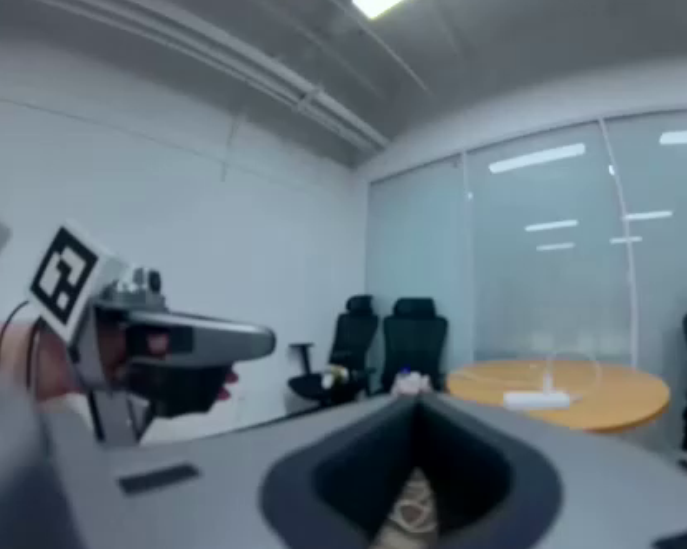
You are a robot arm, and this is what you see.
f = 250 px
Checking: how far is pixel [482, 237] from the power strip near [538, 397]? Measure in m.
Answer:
1.27 m
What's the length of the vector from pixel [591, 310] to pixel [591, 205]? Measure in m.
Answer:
0.67 m
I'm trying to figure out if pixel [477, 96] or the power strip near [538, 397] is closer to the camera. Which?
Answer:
The power strip near [538, 397]
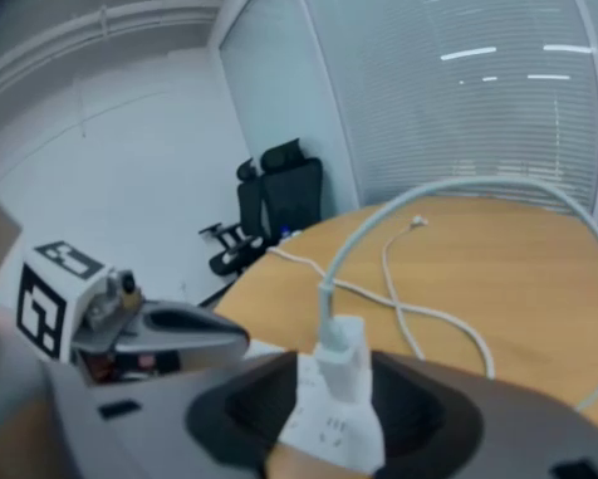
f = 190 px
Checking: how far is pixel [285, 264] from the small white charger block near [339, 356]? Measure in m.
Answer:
0.37 m
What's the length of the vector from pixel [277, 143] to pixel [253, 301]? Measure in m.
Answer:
1.32 m
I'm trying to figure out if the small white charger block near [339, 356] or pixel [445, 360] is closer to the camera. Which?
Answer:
The small white charger block near [339, 356]
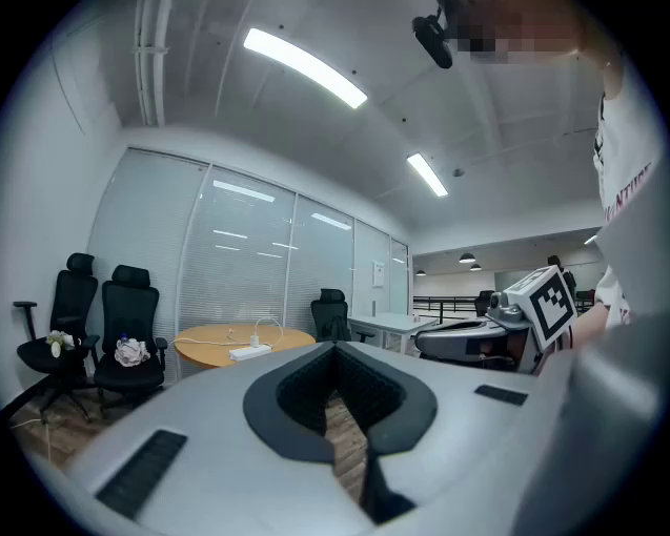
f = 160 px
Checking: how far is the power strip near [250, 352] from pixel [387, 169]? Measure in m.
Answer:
3.42 m
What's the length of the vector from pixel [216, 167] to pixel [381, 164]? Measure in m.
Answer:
2.70 m
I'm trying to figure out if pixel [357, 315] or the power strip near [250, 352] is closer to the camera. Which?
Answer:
The power strip near [250, 352]
